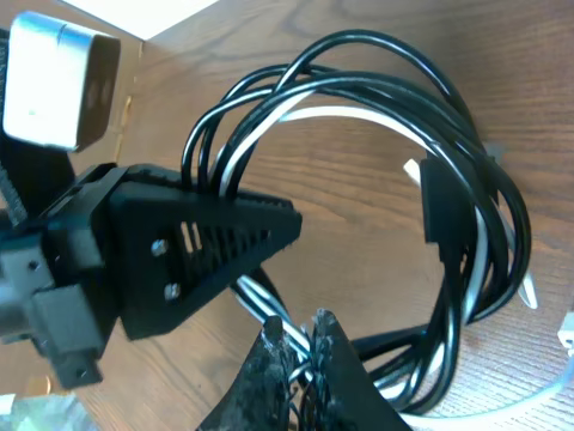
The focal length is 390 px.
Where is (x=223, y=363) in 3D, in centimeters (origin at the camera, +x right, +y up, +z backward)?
(-8.1, -18.7, -49.3)

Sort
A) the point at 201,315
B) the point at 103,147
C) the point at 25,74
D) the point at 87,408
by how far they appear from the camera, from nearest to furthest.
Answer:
the point at 25,74
the point at 201,315
the point at 87,408
the point at 103,147

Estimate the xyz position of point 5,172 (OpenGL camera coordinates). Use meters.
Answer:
(-0.099, 0.015, -0.137)

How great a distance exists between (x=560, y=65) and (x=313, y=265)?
0.885 feet

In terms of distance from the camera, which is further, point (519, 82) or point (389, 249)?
point (389, 249)

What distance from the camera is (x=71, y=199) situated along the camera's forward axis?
0.155 m

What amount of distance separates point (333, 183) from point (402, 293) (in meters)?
0.136

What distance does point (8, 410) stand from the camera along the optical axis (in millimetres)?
814

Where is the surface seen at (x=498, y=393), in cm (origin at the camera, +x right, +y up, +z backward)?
(14.8, -12.4, -26.8)

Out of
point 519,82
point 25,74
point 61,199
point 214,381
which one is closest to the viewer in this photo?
point 25,74

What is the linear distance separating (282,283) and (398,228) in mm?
155

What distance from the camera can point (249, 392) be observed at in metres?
0.061

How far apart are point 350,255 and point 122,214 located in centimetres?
26.4

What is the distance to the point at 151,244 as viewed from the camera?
0.511 ft

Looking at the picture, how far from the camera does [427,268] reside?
12.59 inches

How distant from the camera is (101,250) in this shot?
13.9 cm

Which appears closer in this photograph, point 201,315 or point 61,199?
point 61,199

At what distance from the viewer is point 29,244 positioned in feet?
0.412

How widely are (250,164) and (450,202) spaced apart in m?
0.402

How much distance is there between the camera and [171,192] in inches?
6.63

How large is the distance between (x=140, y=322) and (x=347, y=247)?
9.88 inches

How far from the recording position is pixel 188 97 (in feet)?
2.234
